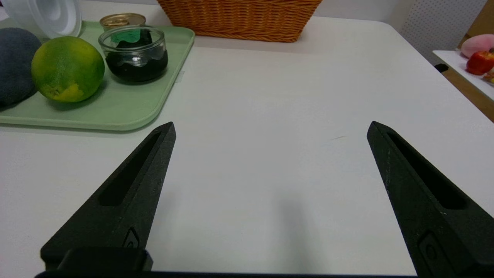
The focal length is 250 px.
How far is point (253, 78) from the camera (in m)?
0.354
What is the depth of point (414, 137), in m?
0.279
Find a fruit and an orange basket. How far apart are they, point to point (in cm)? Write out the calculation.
Fruit: at (67, 65), depth: about 25.0 cm
Orange basket: at (270, 20), depth: about 41.5 cm
Difference across the image: about 25.1 cm
Depth difference = 41.5 - 25.0 = 16.5 cm
Straight-line distance = sqrt(difference across the image^2 + depth difference^2) = sqrt(25.1^2 + 16.5^2) = 30.0 cm
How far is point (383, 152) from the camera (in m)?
0.113
